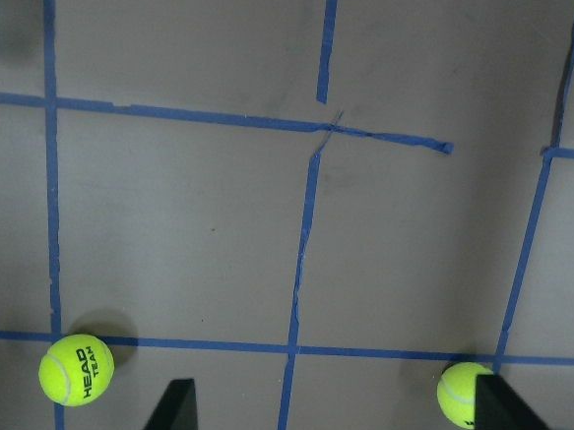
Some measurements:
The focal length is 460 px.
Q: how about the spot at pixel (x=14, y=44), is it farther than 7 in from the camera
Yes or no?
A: Yes
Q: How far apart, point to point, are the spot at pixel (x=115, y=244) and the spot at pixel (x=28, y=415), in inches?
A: 9 in
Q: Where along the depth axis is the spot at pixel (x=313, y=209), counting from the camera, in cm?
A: 46 cm
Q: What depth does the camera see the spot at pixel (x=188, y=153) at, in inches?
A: 17 in
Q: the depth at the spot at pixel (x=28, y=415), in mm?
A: 495 mm
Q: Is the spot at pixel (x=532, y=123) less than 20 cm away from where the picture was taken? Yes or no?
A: No
